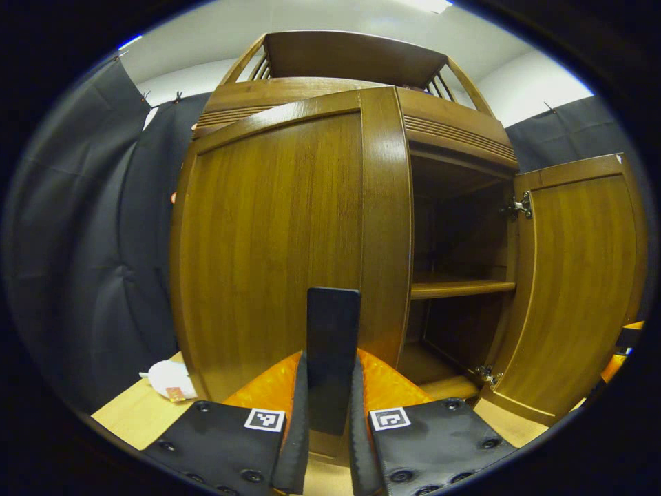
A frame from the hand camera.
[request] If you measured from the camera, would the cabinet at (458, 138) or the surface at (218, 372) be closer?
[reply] The surface at (218, 372).
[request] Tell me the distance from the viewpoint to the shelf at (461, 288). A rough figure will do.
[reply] 28cm.
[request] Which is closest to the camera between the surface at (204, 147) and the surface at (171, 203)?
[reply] The surface at (204, 147).
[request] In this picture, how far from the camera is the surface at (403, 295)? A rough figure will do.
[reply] 14cm.
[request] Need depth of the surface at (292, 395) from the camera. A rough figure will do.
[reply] 8cm.
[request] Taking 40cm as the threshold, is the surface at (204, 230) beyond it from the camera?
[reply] No.
